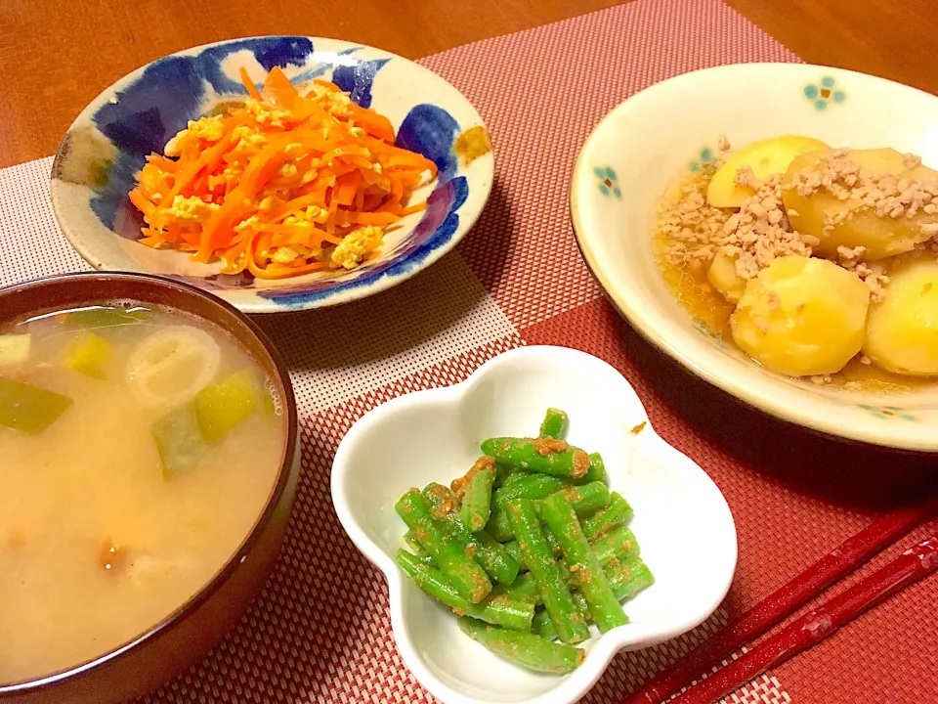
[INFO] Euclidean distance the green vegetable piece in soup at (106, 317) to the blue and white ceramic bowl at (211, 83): 157 millimetres
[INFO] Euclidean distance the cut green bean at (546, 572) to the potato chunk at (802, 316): 122 millimetres
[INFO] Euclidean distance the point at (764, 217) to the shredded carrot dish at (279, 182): 178 millimetres
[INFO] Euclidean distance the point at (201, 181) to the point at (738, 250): 199 millimetres
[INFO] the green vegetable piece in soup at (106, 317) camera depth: 313 millimetres
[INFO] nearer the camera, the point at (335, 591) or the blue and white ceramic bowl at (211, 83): the point at (335, 591)
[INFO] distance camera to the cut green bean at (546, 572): 290 millimetres
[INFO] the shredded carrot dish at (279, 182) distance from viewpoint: 389 millimetres
